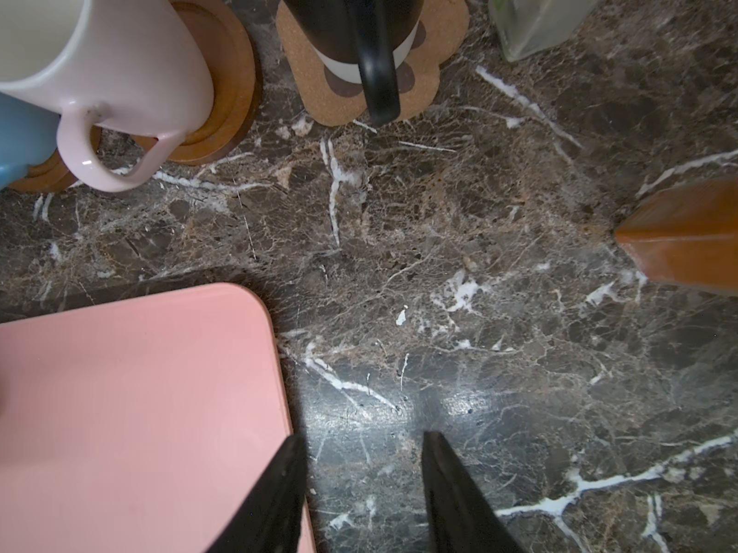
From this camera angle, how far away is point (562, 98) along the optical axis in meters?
0.204

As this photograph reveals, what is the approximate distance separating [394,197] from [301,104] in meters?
0.091

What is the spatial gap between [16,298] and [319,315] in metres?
0.256

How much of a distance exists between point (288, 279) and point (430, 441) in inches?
6.47

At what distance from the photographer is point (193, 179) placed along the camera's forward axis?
0.231m

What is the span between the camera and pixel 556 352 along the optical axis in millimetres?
220

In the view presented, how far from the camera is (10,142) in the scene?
19.9cm

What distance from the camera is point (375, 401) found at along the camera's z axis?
0.235 m

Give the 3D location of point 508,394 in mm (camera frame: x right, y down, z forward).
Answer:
(100, 80, 226)

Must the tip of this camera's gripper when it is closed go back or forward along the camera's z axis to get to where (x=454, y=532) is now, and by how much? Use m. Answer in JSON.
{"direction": "back", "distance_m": 0.029}

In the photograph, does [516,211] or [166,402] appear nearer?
[516,211]

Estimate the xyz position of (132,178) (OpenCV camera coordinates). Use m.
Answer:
(-0.121, -0.047, 0.157)

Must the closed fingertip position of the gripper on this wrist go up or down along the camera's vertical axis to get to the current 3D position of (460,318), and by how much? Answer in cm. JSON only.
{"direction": "up", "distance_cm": 2.2}

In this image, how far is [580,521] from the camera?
23.0 cm

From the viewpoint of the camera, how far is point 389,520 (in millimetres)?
243

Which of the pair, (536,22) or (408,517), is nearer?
(536,22)

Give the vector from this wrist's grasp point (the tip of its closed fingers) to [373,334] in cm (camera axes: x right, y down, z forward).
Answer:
(0.5, -1.0, 13.6)

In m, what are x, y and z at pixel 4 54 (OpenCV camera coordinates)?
(-0.169, -0.097, 0.141)

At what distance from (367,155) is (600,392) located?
22.6 centimetres

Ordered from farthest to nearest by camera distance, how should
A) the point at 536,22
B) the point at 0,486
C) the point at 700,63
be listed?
1. the point at 0,486
2. the point at 700,63
3. the point at 536,22

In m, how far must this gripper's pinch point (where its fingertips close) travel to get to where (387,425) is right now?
0.153

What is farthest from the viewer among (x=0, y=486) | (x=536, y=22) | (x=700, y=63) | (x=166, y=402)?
(x=0, y=486)

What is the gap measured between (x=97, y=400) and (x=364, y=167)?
0.914 ft

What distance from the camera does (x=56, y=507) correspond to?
26.6 centimetres

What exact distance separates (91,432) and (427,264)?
0.999 feet

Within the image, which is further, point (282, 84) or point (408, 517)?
point (408, 517)

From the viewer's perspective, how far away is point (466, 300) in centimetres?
22.2
